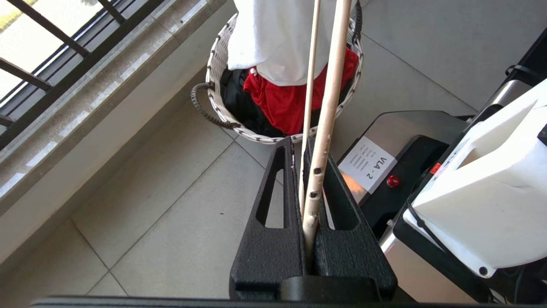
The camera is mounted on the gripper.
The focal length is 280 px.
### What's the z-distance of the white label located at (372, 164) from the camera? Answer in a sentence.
It's about 26.7 inches away.

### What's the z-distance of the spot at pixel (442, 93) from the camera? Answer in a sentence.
It's about 38.4 inches away.

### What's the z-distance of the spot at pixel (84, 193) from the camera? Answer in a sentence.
It's about 39.1 inches away.

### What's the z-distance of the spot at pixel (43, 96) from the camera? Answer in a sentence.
It's about 28.9 inches away.

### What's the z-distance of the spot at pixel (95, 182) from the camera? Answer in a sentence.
It's about 39.1 inches away.

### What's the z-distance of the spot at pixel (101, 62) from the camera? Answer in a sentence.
It's about 31.3 inches away.

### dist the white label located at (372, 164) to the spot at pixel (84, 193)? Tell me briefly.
38.6 inches

